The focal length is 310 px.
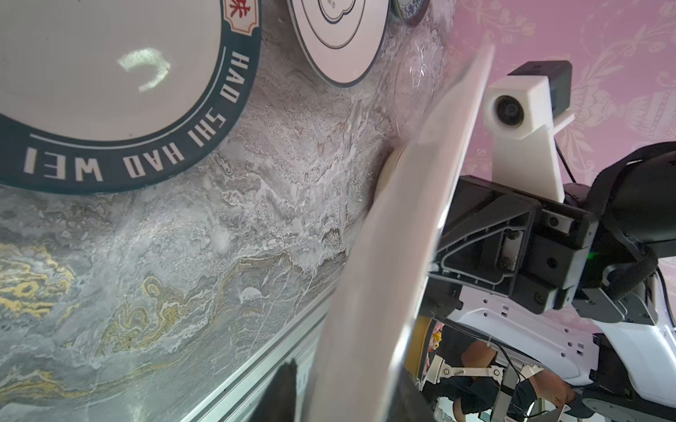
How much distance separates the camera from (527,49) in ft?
2.03

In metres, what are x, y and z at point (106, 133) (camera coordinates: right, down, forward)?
(-0.117, -0.037, 0.156)

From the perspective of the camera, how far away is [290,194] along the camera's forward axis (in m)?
0.31

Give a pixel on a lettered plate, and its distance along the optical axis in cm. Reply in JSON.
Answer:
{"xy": [64, 39], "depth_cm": 13.6}

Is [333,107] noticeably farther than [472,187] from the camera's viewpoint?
Yes

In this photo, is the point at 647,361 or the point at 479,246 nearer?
the point at 479,246

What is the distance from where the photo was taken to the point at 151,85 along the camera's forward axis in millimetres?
170

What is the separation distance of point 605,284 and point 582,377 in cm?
24.5

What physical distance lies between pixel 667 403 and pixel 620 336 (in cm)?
12.9

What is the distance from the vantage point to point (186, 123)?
0.19 m

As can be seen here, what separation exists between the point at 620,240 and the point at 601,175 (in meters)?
0.05

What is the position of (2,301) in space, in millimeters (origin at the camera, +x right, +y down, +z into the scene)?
(-154, 39, 145)

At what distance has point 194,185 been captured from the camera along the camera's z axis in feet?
0.70

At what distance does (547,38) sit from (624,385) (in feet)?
1.88

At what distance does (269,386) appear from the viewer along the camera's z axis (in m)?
0.08

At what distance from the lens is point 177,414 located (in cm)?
25.5

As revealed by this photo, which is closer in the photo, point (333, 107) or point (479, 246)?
point (479, 246)

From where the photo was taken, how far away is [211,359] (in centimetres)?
27.2
